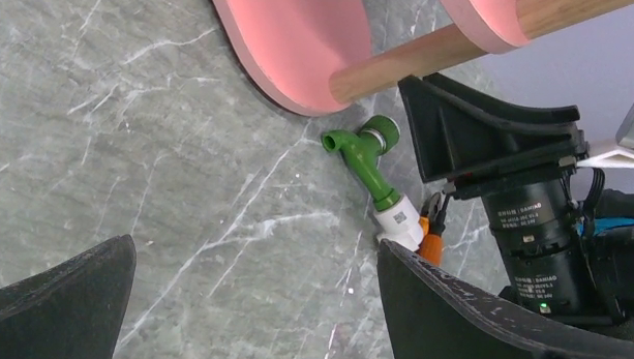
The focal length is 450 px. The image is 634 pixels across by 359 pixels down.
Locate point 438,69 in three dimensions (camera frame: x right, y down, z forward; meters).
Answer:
(0.092, -0.084, 0.356)

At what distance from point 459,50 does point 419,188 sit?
0.831 ft

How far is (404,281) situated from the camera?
0.121 metres

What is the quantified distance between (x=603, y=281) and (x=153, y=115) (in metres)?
0.337

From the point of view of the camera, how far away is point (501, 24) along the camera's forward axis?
28.5 centimetres

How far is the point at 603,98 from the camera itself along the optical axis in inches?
29.32

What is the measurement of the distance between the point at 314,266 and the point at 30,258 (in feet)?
0.784

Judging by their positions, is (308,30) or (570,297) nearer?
(570,297)

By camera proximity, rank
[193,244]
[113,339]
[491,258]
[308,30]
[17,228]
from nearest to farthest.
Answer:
[113,339] < [17,228] < [193,244] < [308,30] < [491,258]

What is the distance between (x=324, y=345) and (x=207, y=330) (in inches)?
5.06

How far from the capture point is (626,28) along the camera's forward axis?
25.00 inches

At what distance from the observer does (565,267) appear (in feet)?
1.083

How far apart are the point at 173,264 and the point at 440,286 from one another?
0.249 metres

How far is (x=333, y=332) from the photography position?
419 millimetres

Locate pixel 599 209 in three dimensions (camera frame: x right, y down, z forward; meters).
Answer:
(0.439, 0.048, 0.739)

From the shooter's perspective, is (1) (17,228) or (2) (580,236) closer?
(1) (17,228)

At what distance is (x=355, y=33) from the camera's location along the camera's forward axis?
18.20 inches

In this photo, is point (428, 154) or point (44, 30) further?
point (428, 154)

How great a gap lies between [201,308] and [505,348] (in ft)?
0.934

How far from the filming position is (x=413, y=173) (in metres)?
0.556

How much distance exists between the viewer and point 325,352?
0.407 meters

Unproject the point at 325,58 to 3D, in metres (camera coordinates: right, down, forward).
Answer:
(0.006, -0.112, 0.422)

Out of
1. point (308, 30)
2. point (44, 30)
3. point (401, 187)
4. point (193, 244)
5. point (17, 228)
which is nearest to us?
point (17, 228)
